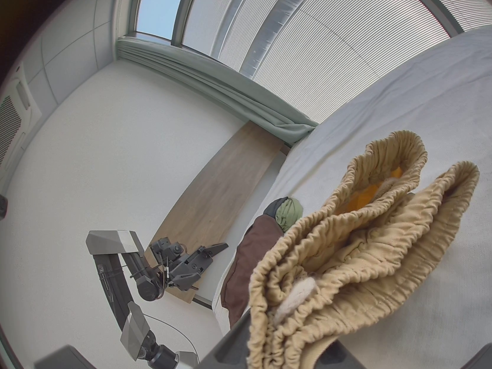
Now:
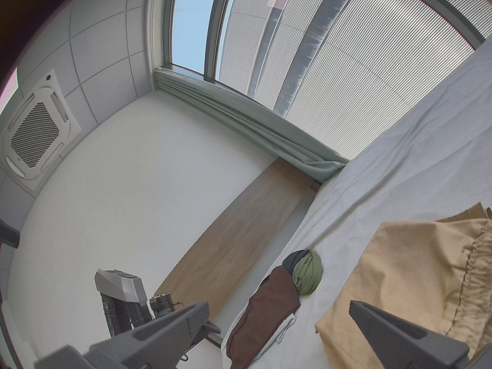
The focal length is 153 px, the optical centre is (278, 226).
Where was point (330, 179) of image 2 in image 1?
[299, 142]
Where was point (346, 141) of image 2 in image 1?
[316, 105]
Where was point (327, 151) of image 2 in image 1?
[298, 114]
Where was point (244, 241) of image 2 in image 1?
[221, 202]
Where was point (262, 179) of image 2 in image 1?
[234, 141]
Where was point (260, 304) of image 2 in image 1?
[248, 248]
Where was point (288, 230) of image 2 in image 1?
[262, 190]
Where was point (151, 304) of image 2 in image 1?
[152, 247]
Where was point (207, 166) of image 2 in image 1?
[177, 132]
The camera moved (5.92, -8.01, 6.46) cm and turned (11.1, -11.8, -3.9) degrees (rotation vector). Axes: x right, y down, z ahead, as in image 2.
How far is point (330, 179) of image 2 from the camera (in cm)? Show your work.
Same point in image 1: (299, 142)
Lens distortion: too large to triangulate
Depth ≈ 115.3 cm
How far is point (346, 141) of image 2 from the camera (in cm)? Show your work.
Same point in image 1: (316, 105)
Lens distortion: too large to triangulate
Depth ≈ 97.8 cm
